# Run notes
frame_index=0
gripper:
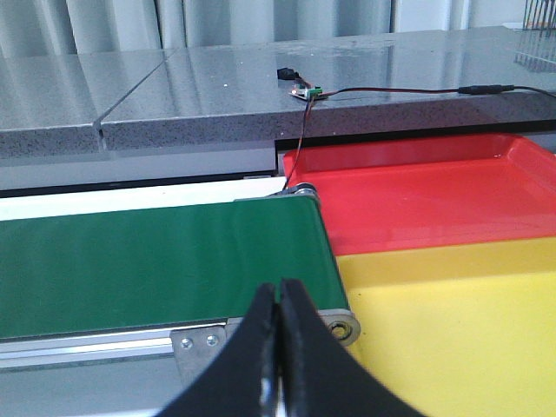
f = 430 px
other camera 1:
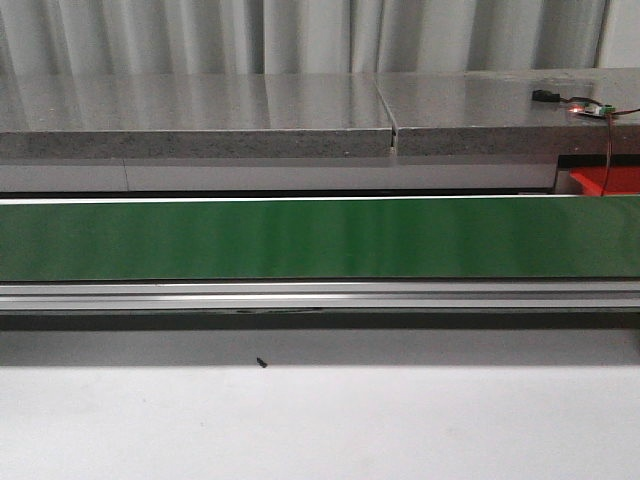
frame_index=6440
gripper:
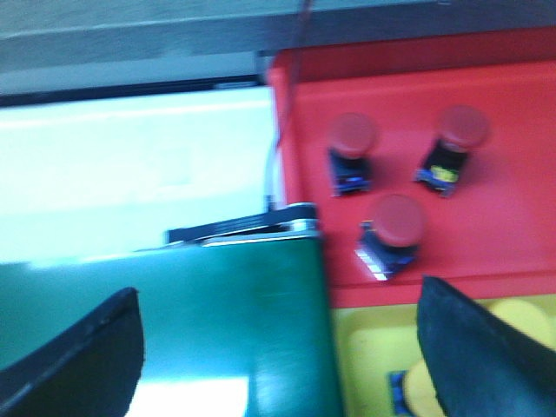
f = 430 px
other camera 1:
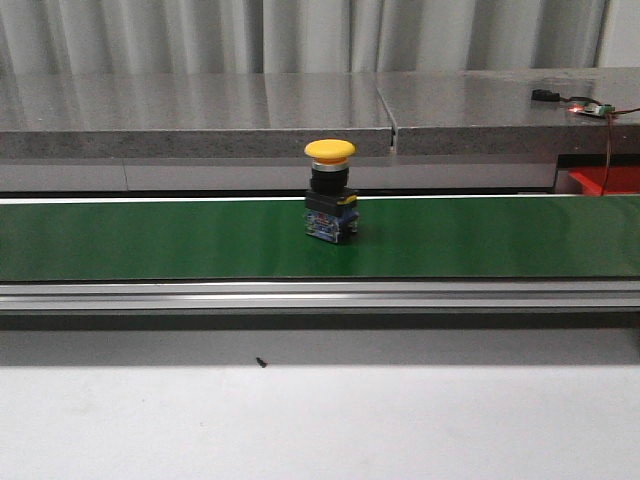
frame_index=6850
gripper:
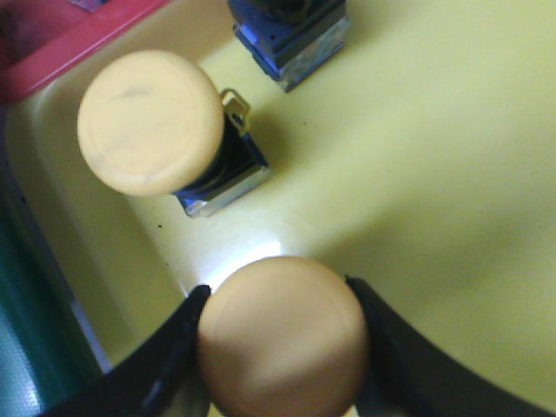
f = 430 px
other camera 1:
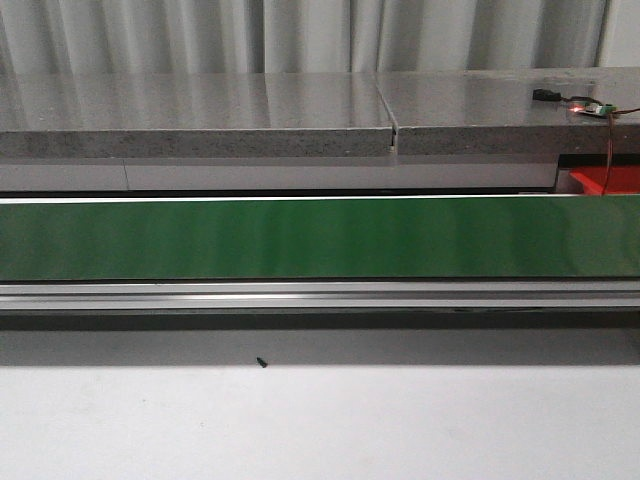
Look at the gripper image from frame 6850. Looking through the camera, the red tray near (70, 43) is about 16 centimeters away.
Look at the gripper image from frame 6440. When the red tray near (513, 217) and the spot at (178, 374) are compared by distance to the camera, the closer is the spot at (178, 374).
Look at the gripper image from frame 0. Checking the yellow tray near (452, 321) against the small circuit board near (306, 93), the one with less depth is the yellow tray.
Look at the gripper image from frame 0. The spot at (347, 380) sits 7 centimeters from the camera.
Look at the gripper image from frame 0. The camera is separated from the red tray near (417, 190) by 53 centimeters.
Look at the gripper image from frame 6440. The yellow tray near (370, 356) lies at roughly 32 centimeters from the camera.
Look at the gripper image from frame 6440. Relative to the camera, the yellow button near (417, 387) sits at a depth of 24 centimeters.
